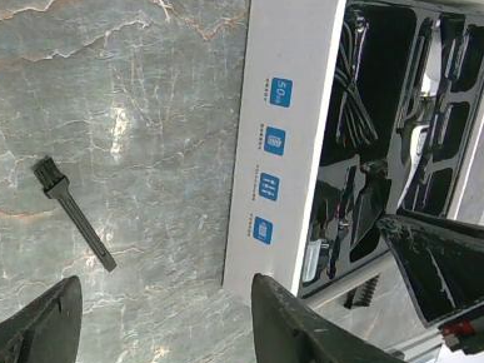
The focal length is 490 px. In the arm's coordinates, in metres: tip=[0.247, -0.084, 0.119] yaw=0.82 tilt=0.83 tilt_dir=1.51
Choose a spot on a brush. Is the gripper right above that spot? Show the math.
Brush: at (73, 214)
Spot straight below the gripper: (12, 191)
Error right in the picture: about 0.030 m
Error up in the picture: about -0.019 m
Picture right, in the arm's axes = (cos(yaw), sin(yaw)) = (cos(0.82), sin(0.82)) = (0.682, 0.731)
Picture up, in the arm's axes = (-sin(yaw), cos(yaw)) = (-0.731, 0.682)
Move = error right * picture right + error up * picture up = 0.030 * (0.682, 0.731) + (-0.019) * (-0.731, 0.682) = (0.034, 0.009) m
New position = tip + move = (0.247, -0.084) + (0.034, 0.009) = (0.281, -0.075) m
Distance to move = sqrt(0.034^2 + 0.009^2) = 0.035 m
Lined up (within 0.02 m)? 0.035 >= 0.02, so no
